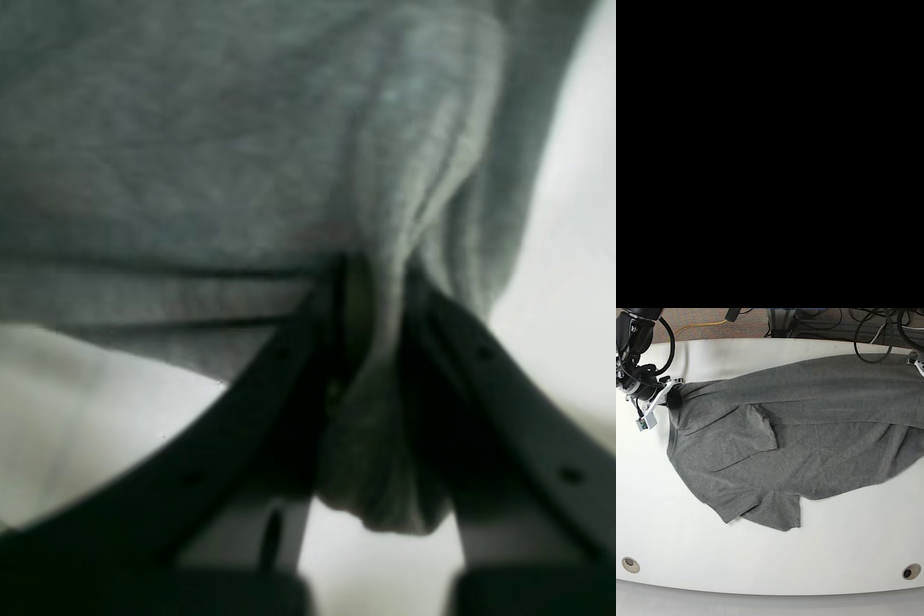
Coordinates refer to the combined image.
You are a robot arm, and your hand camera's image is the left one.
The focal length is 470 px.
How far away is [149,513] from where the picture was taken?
0.06 metres

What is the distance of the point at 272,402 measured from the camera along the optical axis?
0.07 meters

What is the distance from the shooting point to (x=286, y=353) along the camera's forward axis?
8.7 centimetres

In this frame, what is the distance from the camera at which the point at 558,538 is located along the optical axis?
48 mm

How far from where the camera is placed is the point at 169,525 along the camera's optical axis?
0.05m

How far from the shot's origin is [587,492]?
5.0 cm

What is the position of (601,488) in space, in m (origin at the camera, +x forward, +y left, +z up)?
(0.050, -0.035, -0.021)

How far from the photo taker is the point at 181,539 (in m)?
0.05

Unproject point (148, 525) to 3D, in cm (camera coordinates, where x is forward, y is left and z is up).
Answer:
(5.3, 1.6, -2.3)

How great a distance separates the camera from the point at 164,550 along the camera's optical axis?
0.161ft

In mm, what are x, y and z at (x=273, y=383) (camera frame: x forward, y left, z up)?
(78, 5, -12)

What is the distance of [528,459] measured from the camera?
5.6cm
